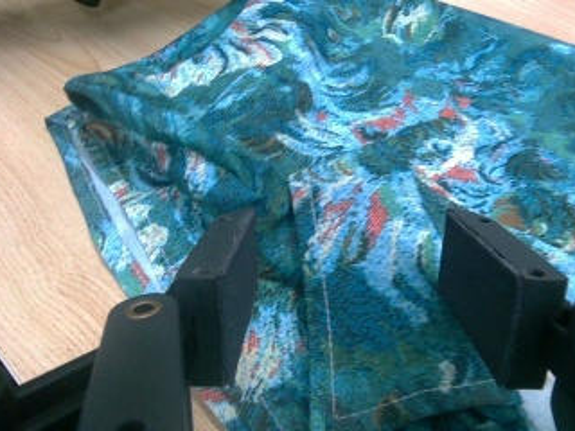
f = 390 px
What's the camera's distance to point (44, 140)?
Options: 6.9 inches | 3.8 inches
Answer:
6.9 inches
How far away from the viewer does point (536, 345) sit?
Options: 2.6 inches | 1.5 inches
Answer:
2.6 inches
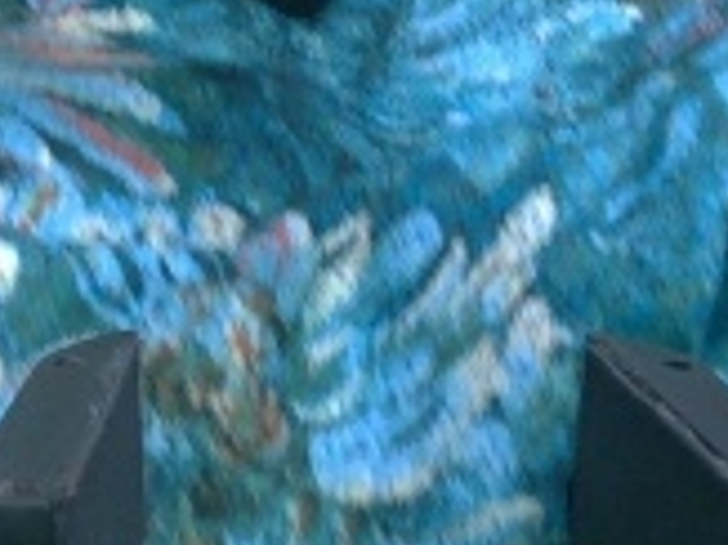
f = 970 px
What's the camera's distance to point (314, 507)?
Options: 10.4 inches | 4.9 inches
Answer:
4.9 inches
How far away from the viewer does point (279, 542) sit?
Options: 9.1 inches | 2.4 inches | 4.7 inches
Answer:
4.7 inches
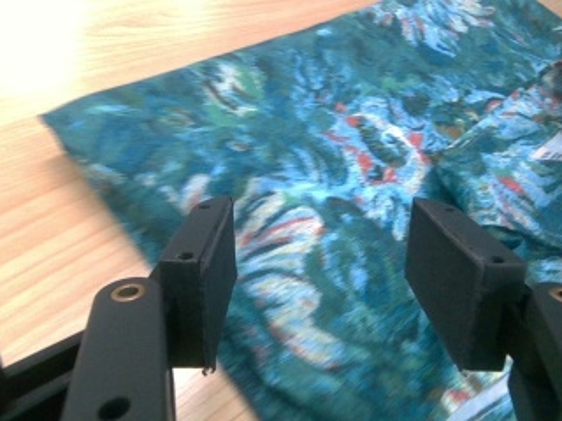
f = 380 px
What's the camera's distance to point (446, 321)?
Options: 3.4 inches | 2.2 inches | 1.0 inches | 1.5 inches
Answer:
3.4 inches
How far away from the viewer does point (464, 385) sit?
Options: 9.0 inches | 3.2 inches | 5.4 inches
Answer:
5.4 inches
